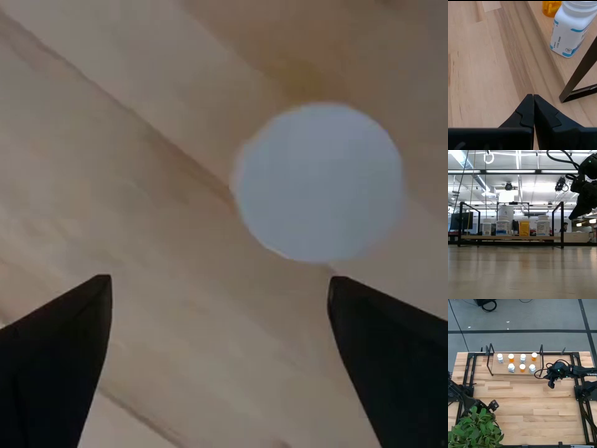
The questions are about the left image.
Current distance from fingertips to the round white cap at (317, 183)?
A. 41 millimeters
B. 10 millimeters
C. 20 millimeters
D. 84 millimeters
A
